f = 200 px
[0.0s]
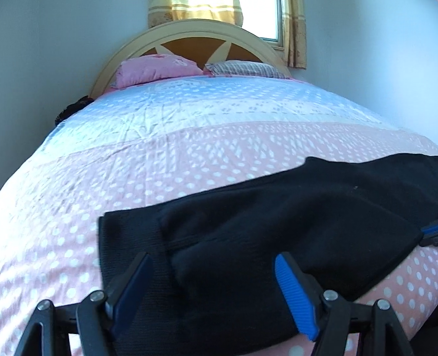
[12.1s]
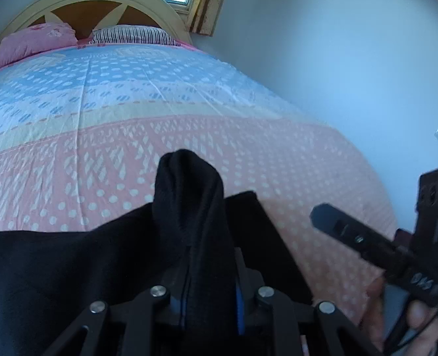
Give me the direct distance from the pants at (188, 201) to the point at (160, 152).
Approximately 176 millimeters.

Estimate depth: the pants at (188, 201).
Approximately 116 millimeters.

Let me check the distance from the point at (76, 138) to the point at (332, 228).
Approximately 336 millimeters.

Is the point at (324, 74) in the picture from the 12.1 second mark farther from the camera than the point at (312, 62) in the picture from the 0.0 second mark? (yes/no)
No.

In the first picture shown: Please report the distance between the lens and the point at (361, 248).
Approximately 134 millimeters.

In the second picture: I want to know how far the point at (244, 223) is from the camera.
Approximately 192 millimeters.

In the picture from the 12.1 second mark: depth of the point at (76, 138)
Approximately 249 millimeters.

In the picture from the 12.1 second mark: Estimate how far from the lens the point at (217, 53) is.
Approximately 1812 millimeters.

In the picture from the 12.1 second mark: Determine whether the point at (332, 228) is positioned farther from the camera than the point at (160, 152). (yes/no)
No.

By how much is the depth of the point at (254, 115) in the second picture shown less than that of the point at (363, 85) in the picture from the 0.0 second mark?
1039 millimeters.

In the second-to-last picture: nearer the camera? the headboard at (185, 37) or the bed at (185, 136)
The bed.

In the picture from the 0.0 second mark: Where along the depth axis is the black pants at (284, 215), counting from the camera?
Approximately 160 millimeters.

